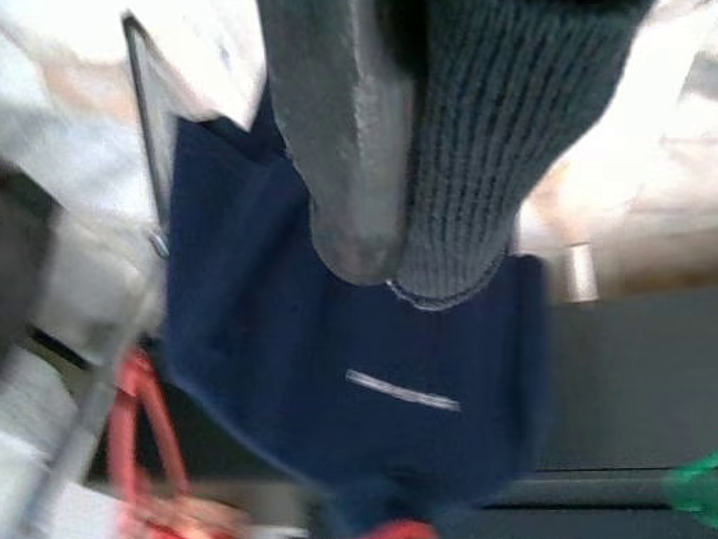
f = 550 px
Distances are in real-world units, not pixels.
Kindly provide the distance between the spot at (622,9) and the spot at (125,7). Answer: Straight line: 1002 mm.
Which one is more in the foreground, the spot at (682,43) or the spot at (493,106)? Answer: Looks like the spot at (493,106).
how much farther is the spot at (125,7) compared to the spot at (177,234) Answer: by 493 mm
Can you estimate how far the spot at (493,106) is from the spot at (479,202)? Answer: It comes to 12 mm.
